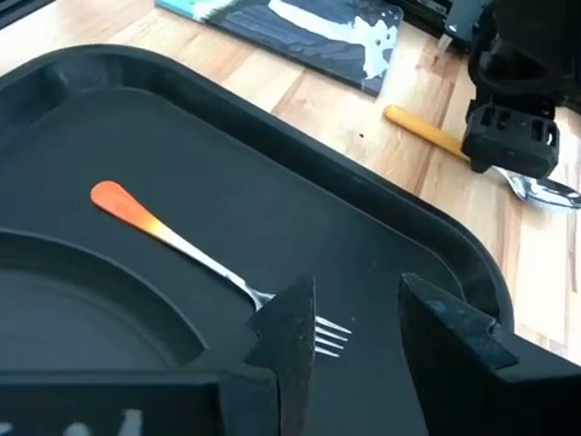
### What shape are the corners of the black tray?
The tray's corners are rounded.

### Determine whether the tray @ column 339, row 207 is positioned at a distance of less than 640 mm from the camera. (Y/N)
Y

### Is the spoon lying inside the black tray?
No, the spoon is on the wooden surface outside the tray.

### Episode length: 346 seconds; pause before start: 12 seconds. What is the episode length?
346 seconds

### Which has the larger depth value, the fork @ column 201, row 257 or the surface at column 115, row 61?
The surface at column 115, row 61

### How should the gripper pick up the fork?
Close the jaws gently across the middle of its handle and lift it straight up, clear of the tray's rim.

